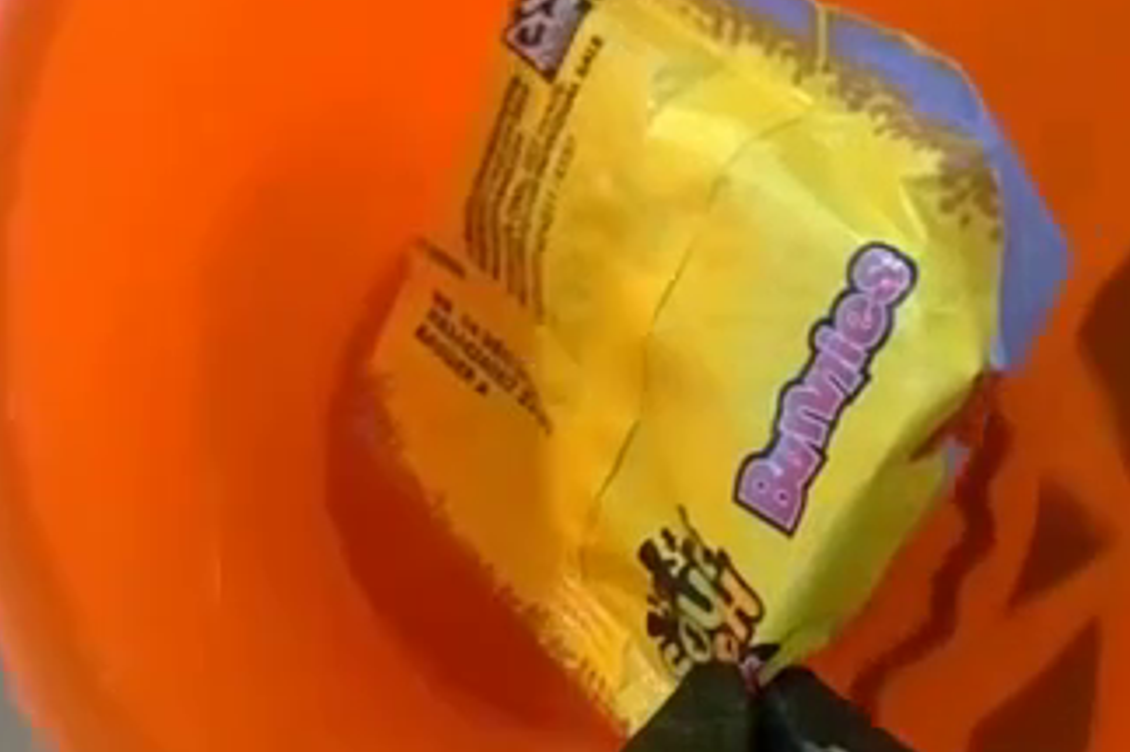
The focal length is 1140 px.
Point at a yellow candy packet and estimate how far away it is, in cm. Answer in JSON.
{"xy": [701, 379], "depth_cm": 10.6}
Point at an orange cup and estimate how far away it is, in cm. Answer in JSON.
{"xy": [127, 589], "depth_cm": 11.8}
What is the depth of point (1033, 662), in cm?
15.2
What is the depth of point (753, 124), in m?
0.102
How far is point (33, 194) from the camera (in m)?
0.104
